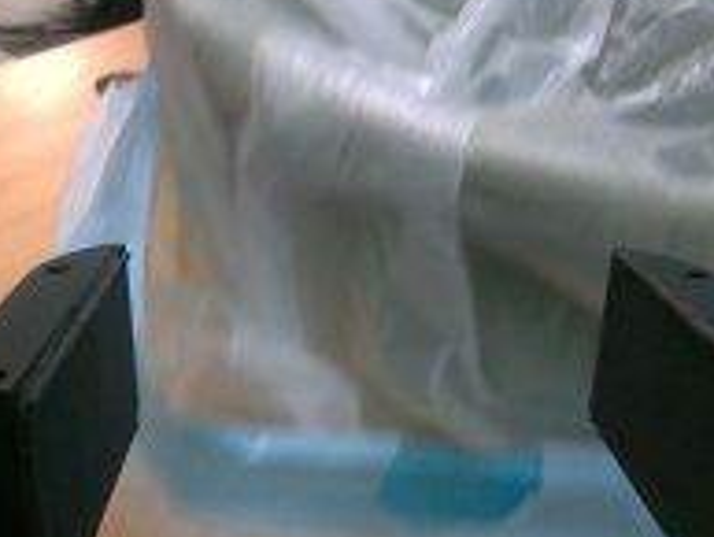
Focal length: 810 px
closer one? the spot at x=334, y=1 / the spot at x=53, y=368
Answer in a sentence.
Comparing the spot at x=334, y=1 with the spot at x=53, y=368, the nearer to the camera is the spot at x=53, y=368.

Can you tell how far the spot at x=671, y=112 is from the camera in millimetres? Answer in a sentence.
Along the camera's viewing axis, the spot at x=671, y=112 is 236 mm out.

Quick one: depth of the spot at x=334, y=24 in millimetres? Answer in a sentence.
The depth at the spot at x=334, y=24 is 226 mm.

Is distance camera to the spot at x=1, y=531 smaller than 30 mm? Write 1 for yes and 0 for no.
0

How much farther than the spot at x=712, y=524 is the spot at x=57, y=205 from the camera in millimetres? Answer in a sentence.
Seen from the camera, the spot at x=57, y=205 lies further off than the spot at x=712, y=524 by about 366 mm.

